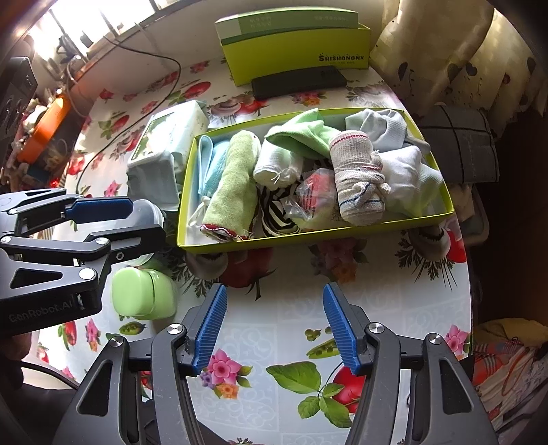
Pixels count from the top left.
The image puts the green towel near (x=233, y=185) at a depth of 0.175 m.
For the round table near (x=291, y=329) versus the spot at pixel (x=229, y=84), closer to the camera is the round table near (x=291, y=329).
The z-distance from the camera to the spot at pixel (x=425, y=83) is 0.263 m.
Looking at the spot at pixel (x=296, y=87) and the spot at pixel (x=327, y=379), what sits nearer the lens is the spot at pixel (x=327, y=379).
